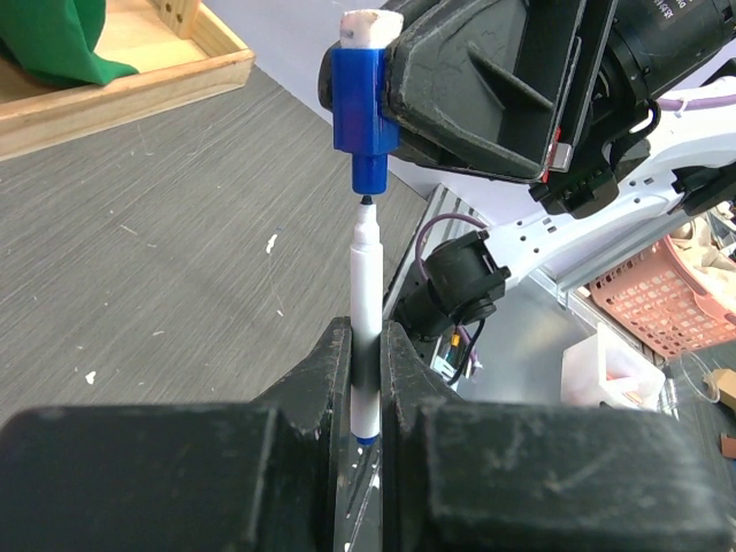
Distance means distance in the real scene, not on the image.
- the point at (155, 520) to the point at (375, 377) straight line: 107 millimeters.
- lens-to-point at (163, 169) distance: 502 millimeters.
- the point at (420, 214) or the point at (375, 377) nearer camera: The point at (375, 377).
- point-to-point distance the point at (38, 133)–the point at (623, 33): 481 millimeters.
